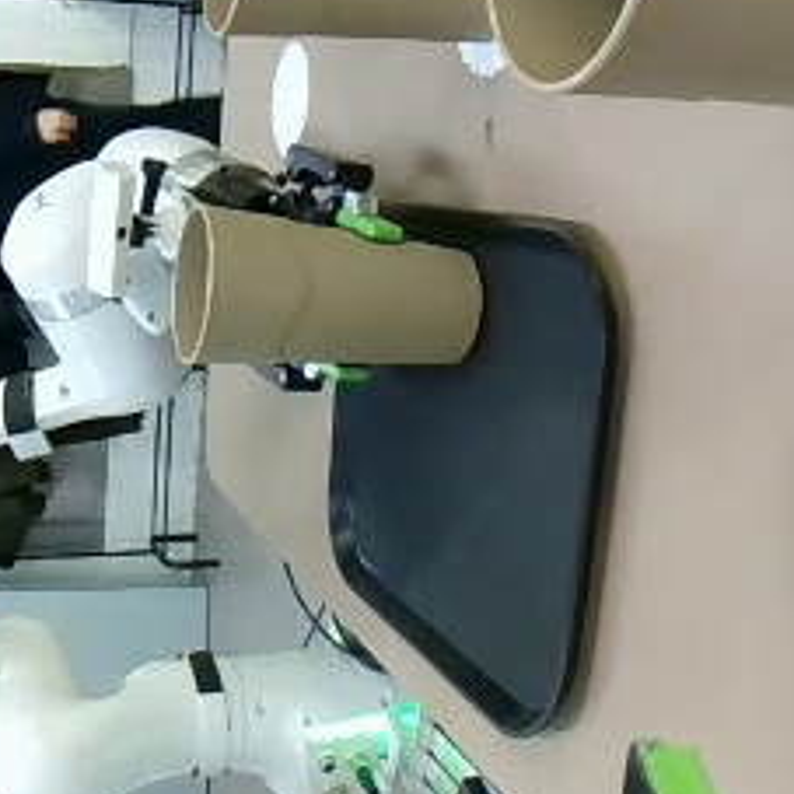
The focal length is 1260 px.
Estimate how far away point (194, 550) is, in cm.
485.0
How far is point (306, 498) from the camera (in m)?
0.99
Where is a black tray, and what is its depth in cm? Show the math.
Position in the image: (466, 466)
Opposite edges: (440, 673), (505, 220)
Size in the image = sqrt((505 - 440)^2 + (673 - 220)^2) = 458 px
Real size: about 26.5 cm
Distance from the camera = focal length * real size / size in the image = 1260 * 26.5 / 458 = 72.9 cm
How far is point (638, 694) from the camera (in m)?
0.55
